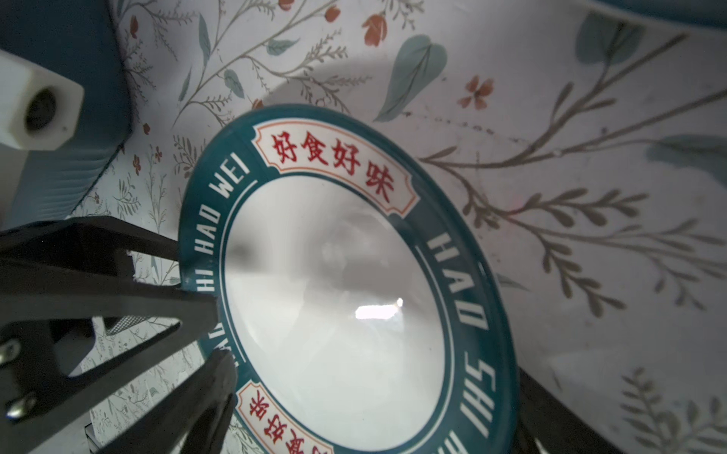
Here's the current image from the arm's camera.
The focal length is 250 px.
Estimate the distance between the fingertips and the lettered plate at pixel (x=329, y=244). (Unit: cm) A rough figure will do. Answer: The straight-line distance between the gripper tips and the lettered plate at pixel (x=329, y=244) is 5 cm.
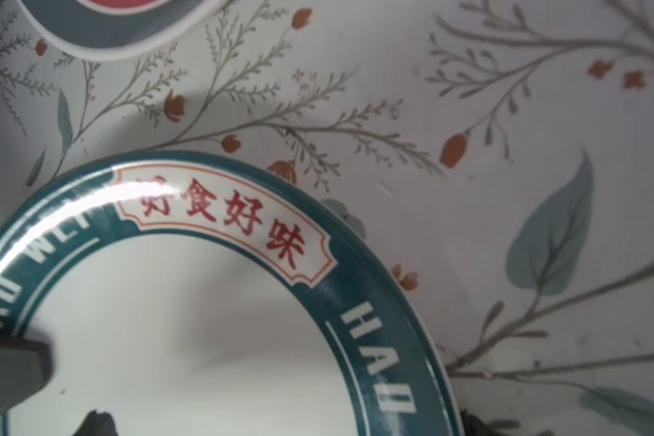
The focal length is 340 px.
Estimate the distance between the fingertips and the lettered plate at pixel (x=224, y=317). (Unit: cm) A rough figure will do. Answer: The straight-line distance between the gripper tips and the lettered plate at pixel (x=224, y=317) is 4 cm.
